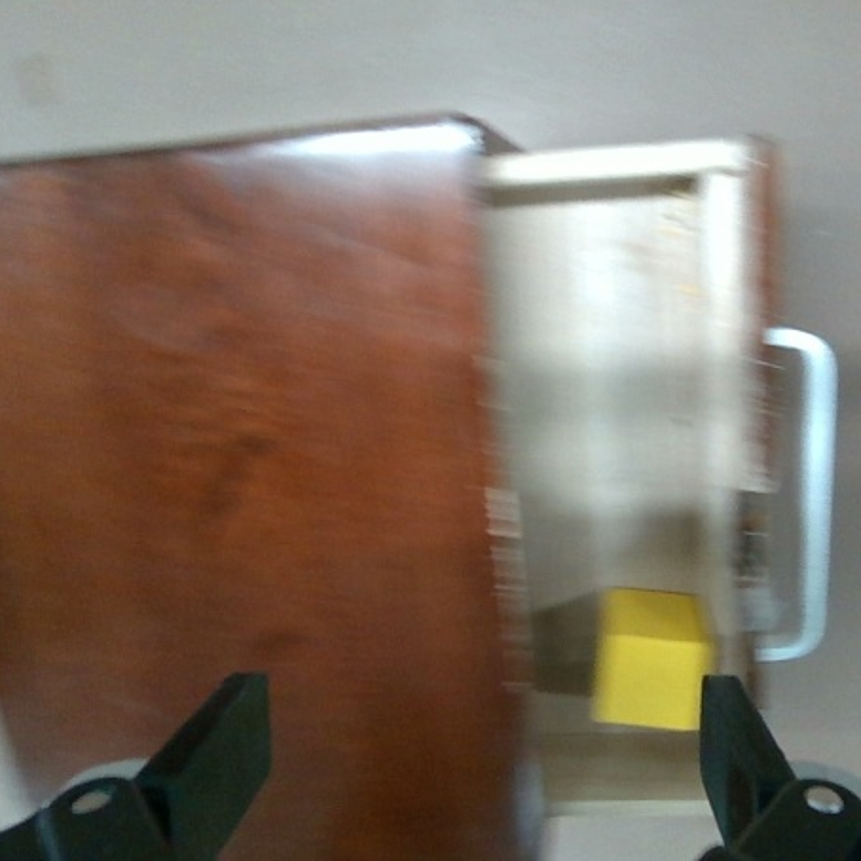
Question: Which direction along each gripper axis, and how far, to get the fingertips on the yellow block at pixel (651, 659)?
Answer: Right by 2.5 in, down by 2.6 in and forward by 6.6 in

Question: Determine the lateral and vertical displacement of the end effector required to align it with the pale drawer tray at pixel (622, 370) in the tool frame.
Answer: Right by 2.0 in and up by 2.6 in

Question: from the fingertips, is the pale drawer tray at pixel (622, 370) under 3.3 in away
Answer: No

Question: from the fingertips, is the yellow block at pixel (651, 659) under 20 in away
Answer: Yes

